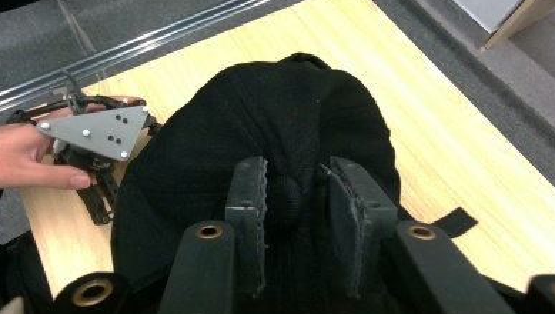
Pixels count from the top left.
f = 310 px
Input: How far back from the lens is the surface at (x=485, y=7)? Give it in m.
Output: Depth: 1.27 m.
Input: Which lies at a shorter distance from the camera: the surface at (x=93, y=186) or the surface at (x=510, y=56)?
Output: The surface at (x=93, y=186) is closest.
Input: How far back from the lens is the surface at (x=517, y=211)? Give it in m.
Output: 0.40 m, roughly.
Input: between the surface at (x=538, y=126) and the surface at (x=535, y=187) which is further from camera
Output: The surface at (x=538, y=126).
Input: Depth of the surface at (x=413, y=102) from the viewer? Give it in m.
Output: I'd estimate 0.46 m.
